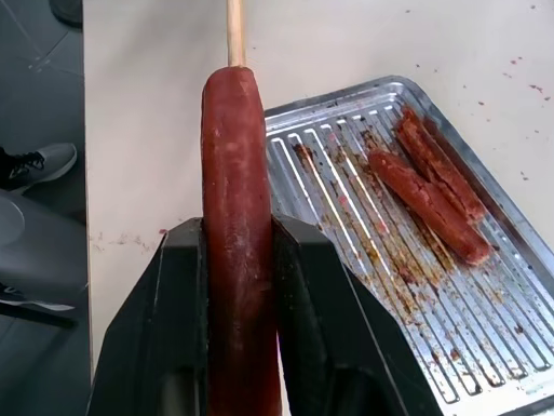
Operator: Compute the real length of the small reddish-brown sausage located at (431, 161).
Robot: 7.9 cm
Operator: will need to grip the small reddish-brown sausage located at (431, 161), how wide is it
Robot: 1.7 cm
